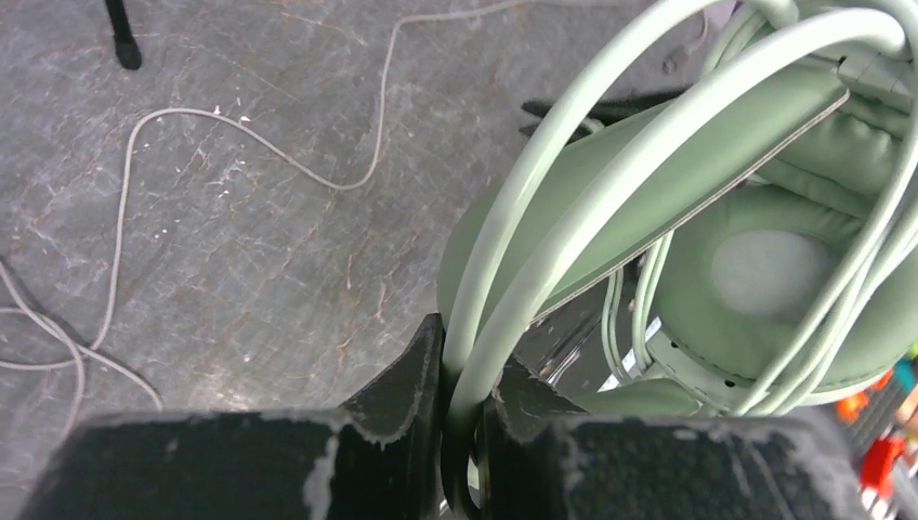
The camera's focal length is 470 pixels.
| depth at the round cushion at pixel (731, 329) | 21 centimeters |
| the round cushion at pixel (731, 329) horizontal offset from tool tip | right by 12 centimeters |
